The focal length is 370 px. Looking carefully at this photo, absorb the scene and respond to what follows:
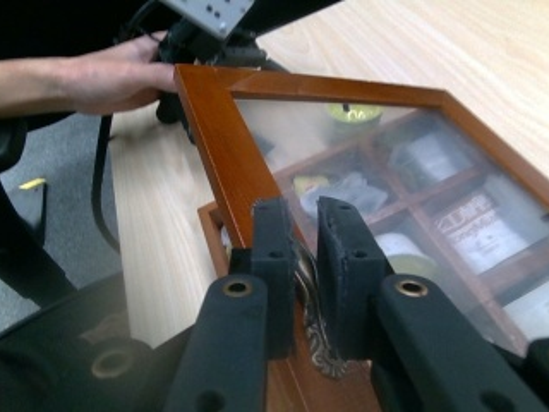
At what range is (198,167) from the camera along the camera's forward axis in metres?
0.376

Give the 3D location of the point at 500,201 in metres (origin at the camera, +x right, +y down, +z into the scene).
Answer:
(0.139, -0.003, 0.232)

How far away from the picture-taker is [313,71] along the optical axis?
421mm

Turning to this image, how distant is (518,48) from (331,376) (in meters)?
0.400

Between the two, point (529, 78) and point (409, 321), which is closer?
point (409, 321)

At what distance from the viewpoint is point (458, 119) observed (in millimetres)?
281

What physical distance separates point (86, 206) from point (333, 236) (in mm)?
1592

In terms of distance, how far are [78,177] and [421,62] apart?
157.6 centimetres

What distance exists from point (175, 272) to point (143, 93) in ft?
0.553

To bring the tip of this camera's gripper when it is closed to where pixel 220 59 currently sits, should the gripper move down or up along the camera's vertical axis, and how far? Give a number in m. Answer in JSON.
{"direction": "up", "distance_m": 0.138}

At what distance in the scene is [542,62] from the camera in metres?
0.344

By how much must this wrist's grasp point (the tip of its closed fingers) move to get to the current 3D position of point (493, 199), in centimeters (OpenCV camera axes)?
(12.9, -1.0, 12.1)

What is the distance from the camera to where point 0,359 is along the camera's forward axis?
1.196ft

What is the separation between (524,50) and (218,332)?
0.424 m

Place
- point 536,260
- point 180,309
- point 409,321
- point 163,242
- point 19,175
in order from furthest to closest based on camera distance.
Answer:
point 19,175 → point 163,242 → point 180,309 → point 536,260 → point 409,321

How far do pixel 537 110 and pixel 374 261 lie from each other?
32.6 centimetres

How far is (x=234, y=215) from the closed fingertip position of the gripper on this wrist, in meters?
0.040

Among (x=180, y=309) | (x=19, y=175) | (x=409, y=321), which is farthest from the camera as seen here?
(x=19, y=175)

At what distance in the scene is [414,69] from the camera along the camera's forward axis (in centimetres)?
38.1

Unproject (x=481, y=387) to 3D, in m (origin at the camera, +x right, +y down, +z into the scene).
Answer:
(0.027, 0.024, 0.049)

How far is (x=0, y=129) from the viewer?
0.350 metres

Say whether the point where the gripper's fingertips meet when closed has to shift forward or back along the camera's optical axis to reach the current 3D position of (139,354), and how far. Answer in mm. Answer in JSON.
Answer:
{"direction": "back", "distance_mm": 54}

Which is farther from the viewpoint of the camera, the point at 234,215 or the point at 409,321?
the point at 234,215

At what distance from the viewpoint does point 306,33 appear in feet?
1.530

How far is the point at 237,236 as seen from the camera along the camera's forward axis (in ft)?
0.442

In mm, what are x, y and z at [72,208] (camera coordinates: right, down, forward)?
(-820, 10, 1498)

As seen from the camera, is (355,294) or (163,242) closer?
(355,294)
